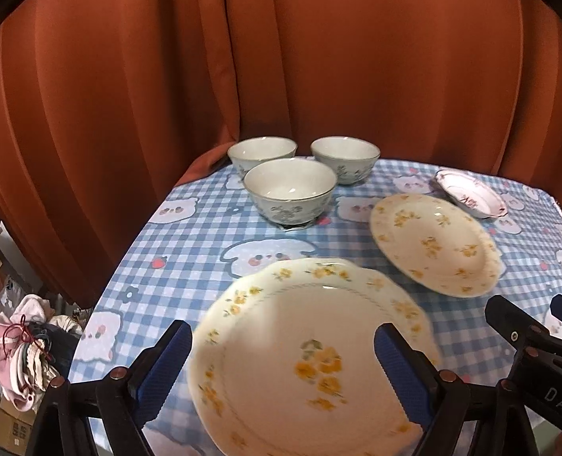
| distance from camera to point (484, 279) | 21.1 cm |
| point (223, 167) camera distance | 52.9 cm |
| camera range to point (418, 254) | 28.2 cm |
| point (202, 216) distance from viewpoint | 38.5 cm |
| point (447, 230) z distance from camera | 31.4 cm |
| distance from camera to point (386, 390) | 15.7 cm |
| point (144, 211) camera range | 56.8 cm |
